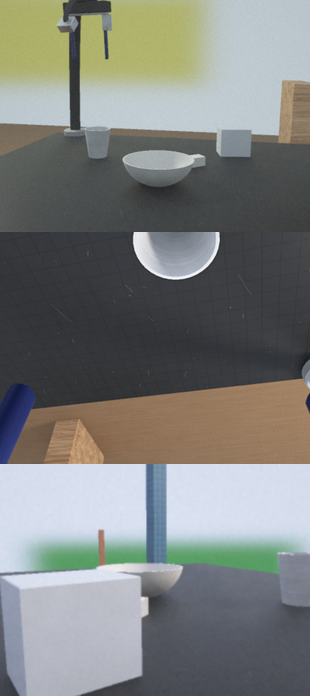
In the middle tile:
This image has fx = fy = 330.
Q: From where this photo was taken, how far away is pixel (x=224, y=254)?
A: approximately 40.7 centimeters
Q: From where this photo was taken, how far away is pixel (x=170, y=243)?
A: approximately 36.5 centimeters
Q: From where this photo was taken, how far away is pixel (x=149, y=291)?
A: approximately 45.0 centimeters
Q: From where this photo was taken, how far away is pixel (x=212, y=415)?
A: approximately 195.4 centimeters
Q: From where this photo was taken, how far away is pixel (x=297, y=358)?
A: approximately 52.9 centimeters
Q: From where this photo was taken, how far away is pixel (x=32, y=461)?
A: approximately 243.5 centimeters
